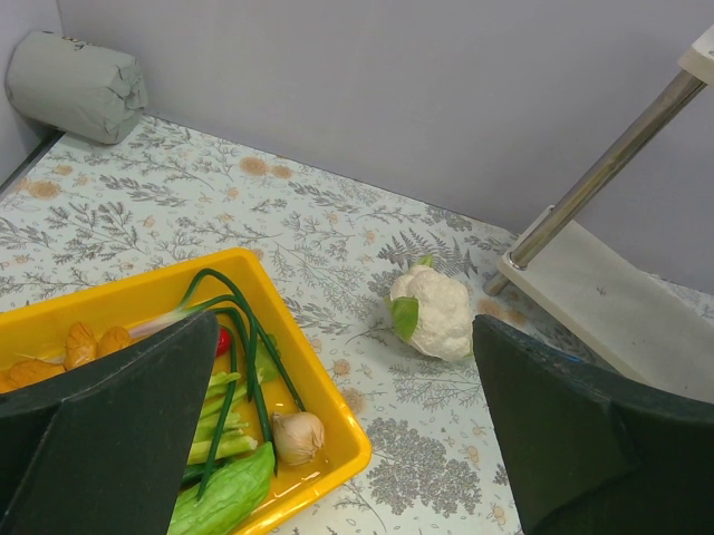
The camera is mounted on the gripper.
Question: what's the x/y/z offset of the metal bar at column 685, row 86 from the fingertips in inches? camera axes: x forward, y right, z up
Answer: (8.8, 11.5, 7.0)

